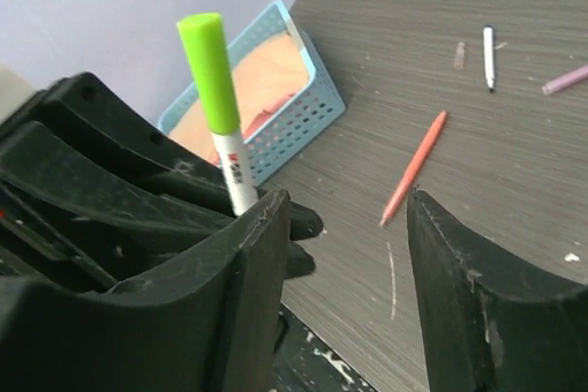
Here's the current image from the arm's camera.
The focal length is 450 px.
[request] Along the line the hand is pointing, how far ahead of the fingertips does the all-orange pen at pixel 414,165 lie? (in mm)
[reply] It's 217 millimeters.
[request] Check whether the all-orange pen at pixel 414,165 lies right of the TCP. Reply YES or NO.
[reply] YES
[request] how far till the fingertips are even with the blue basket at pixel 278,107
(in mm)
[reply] 310 millimeters ahead.
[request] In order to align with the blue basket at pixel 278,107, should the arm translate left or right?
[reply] From what I can see, left.
